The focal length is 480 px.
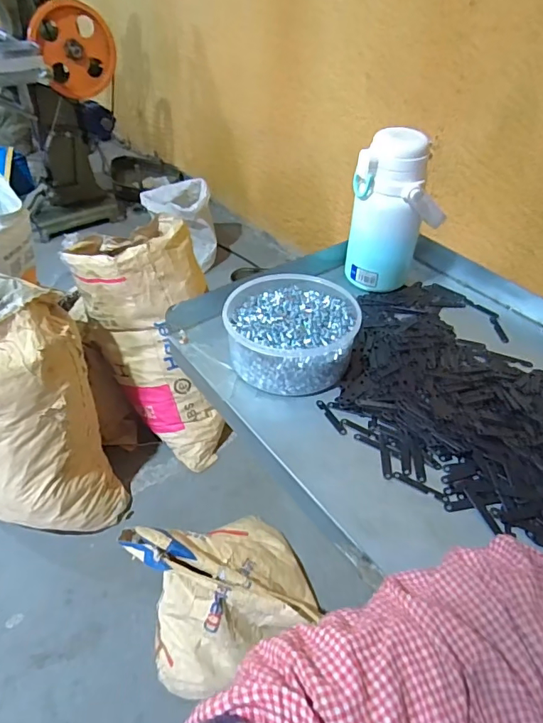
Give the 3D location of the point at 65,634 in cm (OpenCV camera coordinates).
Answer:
(-46.6, 61.9, 109.4)

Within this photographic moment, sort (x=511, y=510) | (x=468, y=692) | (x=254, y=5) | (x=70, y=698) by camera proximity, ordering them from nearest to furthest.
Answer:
(x=468, y=692) < (x=511, y=510) < (x=70, y=698) < (x=254, y=5)

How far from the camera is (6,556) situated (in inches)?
48.94

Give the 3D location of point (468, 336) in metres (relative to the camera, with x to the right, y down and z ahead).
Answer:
(0.245, -0.031, 0.604)

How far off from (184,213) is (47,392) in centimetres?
127.9

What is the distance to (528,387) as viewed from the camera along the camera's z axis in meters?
0.511

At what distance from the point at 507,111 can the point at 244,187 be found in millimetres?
1510

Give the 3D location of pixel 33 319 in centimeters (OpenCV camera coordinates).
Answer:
(-51.5, -9.0, 104.4)

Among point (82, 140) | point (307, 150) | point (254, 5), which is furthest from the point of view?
point (82, 140)

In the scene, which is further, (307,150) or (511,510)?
(307,150)

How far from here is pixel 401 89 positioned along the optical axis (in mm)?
1485

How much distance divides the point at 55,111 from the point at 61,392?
1.848 m

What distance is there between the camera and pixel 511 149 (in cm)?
128.6

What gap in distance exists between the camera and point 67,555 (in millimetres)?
1237

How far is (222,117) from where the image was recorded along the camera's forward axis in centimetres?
246.3

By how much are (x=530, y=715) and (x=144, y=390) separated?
48.55 inches

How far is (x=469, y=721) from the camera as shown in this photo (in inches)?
10.18

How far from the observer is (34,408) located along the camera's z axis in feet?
3.484

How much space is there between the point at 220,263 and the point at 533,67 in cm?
145.8

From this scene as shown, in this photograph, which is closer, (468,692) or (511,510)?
(468,692)

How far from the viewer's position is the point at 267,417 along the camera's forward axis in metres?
0.505

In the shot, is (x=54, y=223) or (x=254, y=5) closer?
(x=254, y=5)

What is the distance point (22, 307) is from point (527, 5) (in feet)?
4.417
